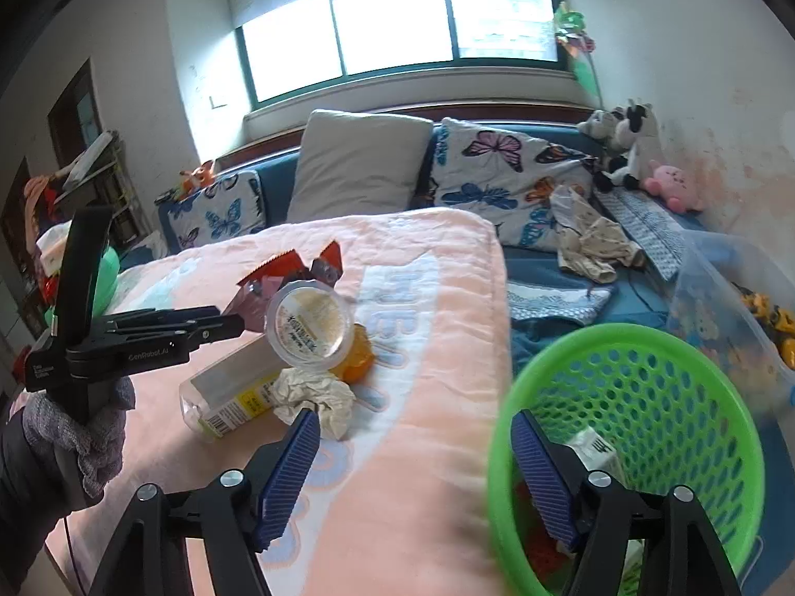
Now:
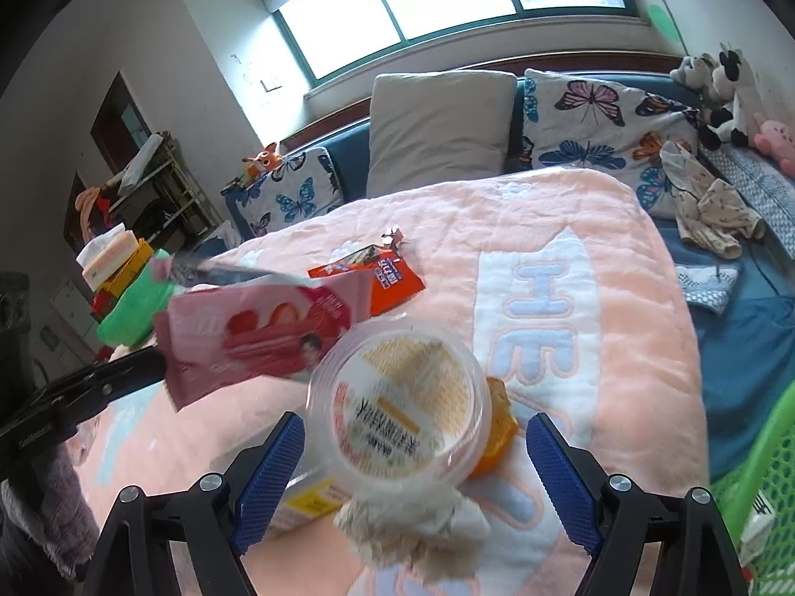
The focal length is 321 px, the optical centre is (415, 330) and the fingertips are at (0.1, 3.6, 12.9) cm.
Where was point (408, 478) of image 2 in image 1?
[309, 359]
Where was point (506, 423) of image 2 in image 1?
[367, 352]
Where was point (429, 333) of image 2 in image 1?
[324, 289]
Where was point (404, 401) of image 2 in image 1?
[310, 320]
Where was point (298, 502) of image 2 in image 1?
[242, 398]
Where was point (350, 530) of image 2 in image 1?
[277, 392]
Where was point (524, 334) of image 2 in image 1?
[386, 312]
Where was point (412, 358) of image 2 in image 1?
[315, 299]
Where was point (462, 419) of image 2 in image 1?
[338, 335]
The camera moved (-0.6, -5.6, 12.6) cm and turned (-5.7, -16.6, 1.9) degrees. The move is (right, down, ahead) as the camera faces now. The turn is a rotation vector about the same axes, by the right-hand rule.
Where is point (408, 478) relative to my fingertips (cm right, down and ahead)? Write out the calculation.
Same point in image 1: (309, 359)
Lens distortion: small
With the camera's turn undone = (309, 359) rotated by (5.7, 16.6, -1.9) degrees = (406, 328)
Shift in y = 328 - 478 = -150 px
Pixels from centre = 328 - 330 = -2 px
Depth = (focal length · move down - pixels from centre · move ahead) / shift = (321 · (-5.6) - (-2) · 12.6) / (-150) = (-1797.6 - (-25.2)) / (-150) = -1772.4 / (-150) = 11.8 cm
Right of the camera ≈ -0.3 cm
Down from the camera ≈ 5.9 cm
From the fingertips = (right, down, depth) - fingertips = (-0.3, 5.9, 11.8) - (0.1, 3.6, 12.9) = (-0.4, 2.3, -1.1) cm
Between the fingers? no
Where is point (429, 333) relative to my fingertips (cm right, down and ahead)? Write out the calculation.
Same point in image 1: (324, 289)
Lens distortion: small
With the camera's turn undone = (324, 289) rotated by (5.7, 16.6, -1.9) degrees = (417, 260)
Shift in y = 260 - 333 = -73 px
Pixels from centre = 260 - 330 = -70 px
Depth = (focal length · move down - pixels from centre · move ahead) / shift = (321 · (-5.6) - (-70) · 12.6) / (-73) = (-1797.6 - (-882)) / (-73) = -915.6 / (-73) = 12.5 cm
Right of the camera = (x - centre x) · depth / focal length = (429 - 415) · 12.5 / 321 = 0.5 cm
Down from the camera = (y - centre y) · depth / focal length = (333 - 330) · 12.5 / 321 = 0.1 cm
From the fingertips = (right, down, depth) - fingertips = (0.5, 0.1, 12.5) - (0.1, 3.6, 12.9) = (0.4, -3.5, -0.4) cm
Between the fingers? no
